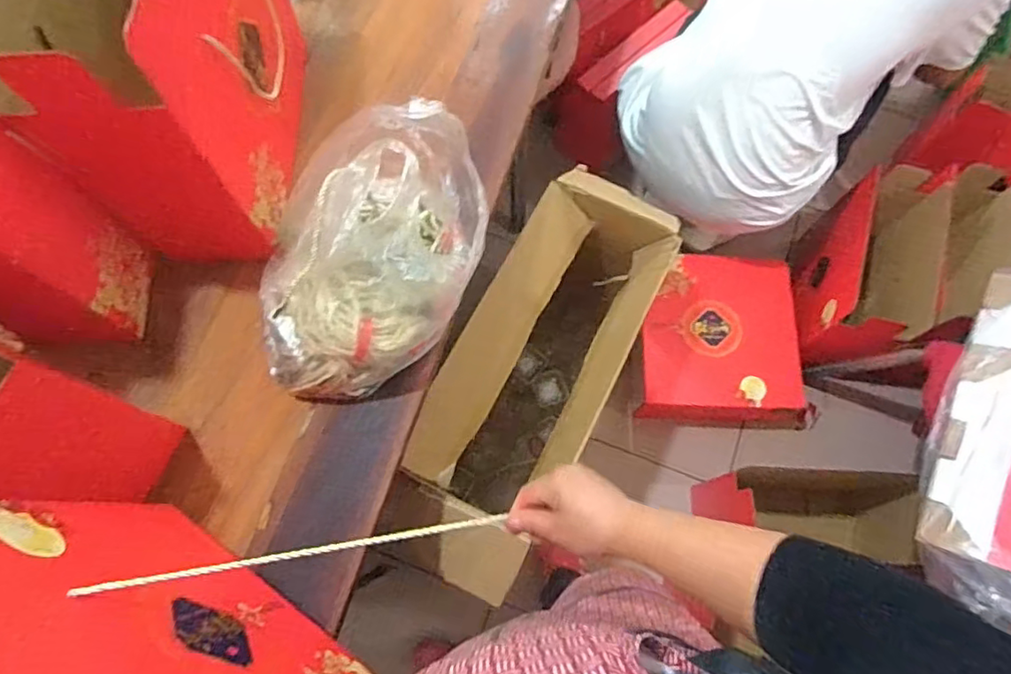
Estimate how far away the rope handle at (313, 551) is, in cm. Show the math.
Endpoints: (65, 595), (507, 516)
Physical size: about 35.4 cm
Apparent size = sqrt((507 - 65)^2 + (595 - 516)^2) = 449 px
Focal length: about 590 px
Depth = focal length * physical size / apparent size = 590 * 35.4 / 449 = 46.5 cm
